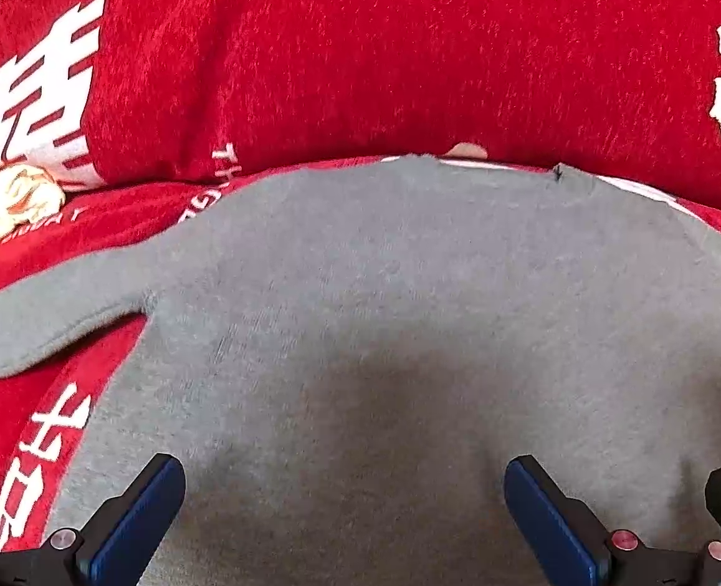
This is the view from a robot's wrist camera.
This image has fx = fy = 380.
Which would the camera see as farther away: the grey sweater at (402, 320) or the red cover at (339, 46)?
red cover

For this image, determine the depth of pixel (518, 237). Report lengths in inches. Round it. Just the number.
9

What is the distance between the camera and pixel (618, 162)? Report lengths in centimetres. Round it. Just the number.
30

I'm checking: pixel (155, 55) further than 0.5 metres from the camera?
no

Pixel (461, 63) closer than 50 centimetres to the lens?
yes

